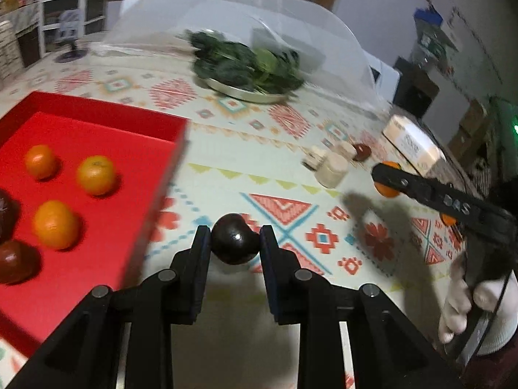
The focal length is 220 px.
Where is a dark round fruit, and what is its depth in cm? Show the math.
Pixel: (235, 243)
Edges: (216, 222), (250, 260)
Apparent size = sqrt((250 - 216)^2 + (260 - 222)^2) = 51 px
Actual size ≈ 2.8 cm
Distance from the camera = focal length * actual size / apparent size = 220 * 2.8 / 51 = 12.1 cm
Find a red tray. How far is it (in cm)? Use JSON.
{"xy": [97, 109], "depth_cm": 20.7}
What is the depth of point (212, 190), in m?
0.205
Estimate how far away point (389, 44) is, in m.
1.152
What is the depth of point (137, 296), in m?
0.064
